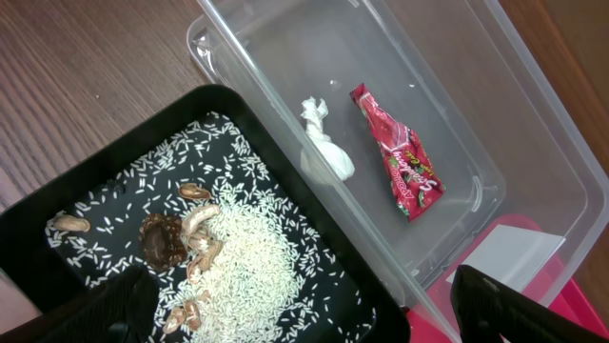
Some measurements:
Question: How far forward, along the gripper's axis, is the crinkled red wrapper at pixel (398, 157) from the tips of the jaws?
Answer: about 0.194 m

Question: lateral delta fingertips to the crinkled red wrapper at pixel (398, 157)
Answer: right: 0.087 m

